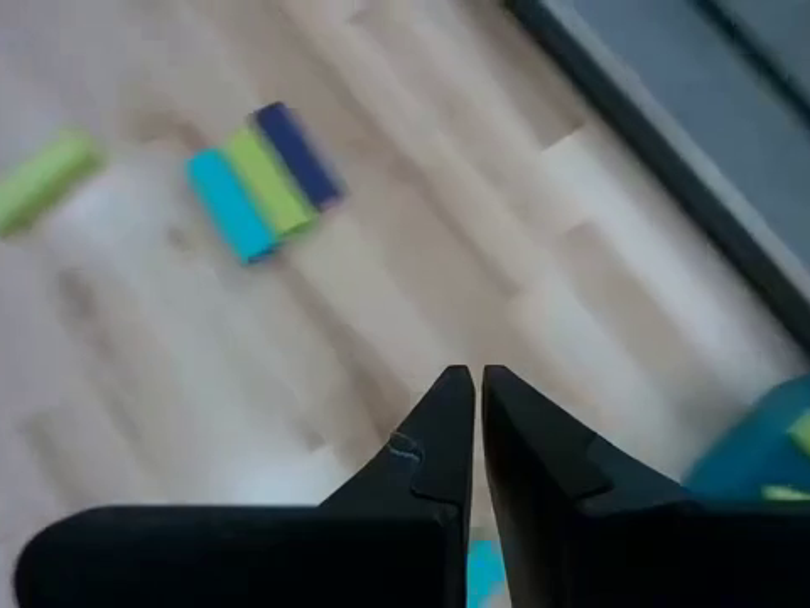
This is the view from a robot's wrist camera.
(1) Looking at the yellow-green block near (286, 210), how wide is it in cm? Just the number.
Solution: 2.7
